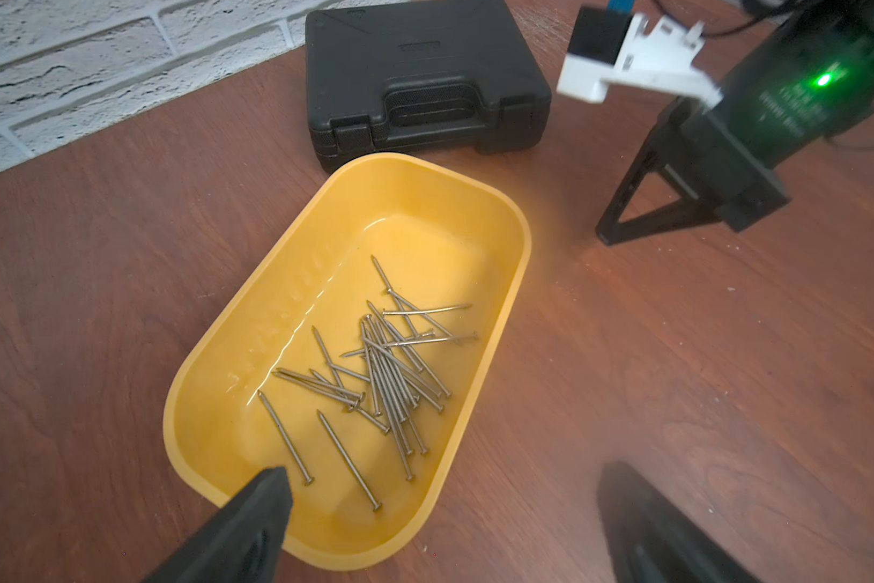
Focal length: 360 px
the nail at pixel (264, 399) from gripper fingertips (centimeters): 22
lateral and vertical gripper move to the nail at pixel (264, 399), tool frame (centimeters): 13 left and 11 down
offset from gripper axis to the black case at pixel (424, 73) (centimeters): 2 left and 9 up
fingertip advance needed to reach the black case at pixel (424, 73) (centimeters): 33
